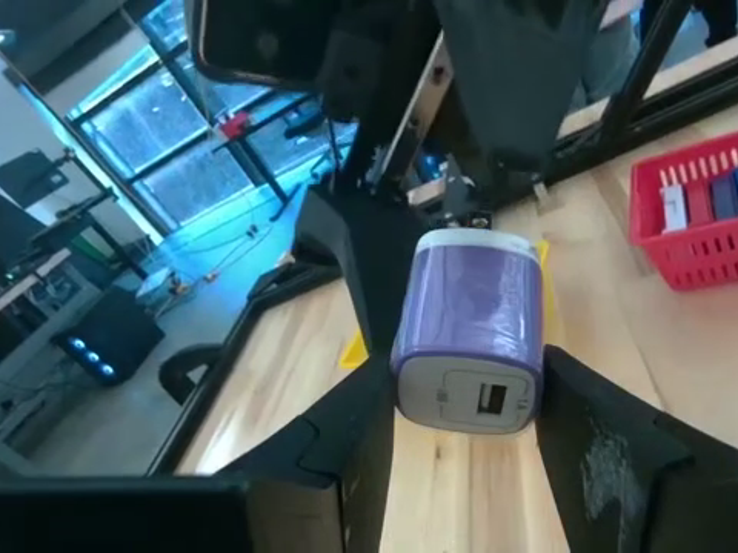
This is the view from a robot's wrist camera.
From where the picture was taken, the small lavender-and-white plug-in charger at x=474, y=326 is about 90 mm away.
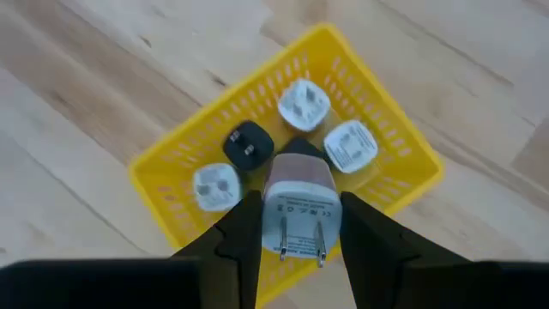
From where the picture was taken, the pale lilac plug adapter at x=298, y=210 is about 93 mm away.
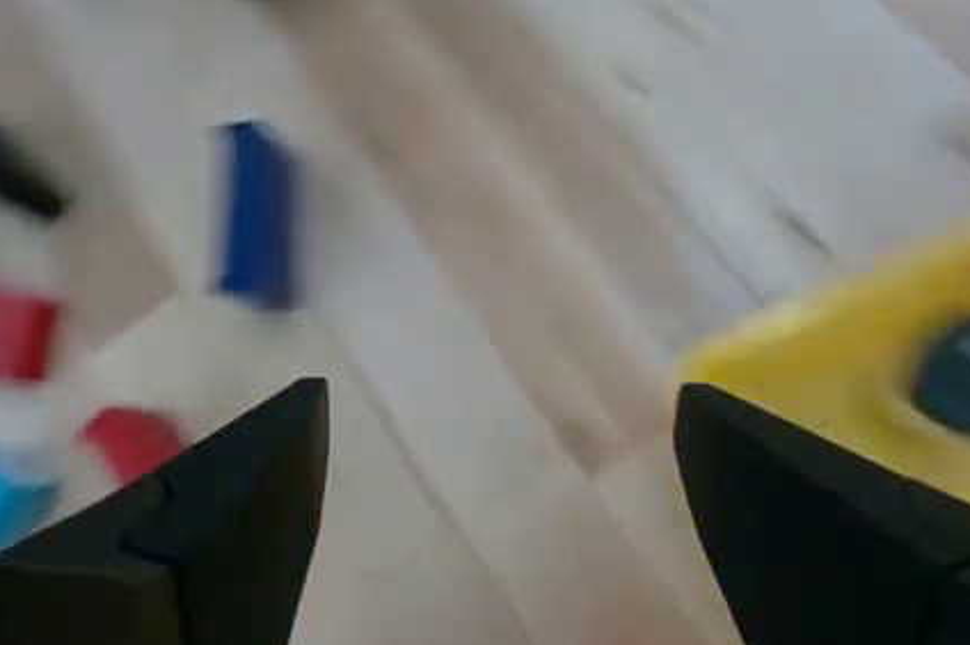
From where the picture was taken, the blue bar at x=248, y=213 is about 254 mm away.
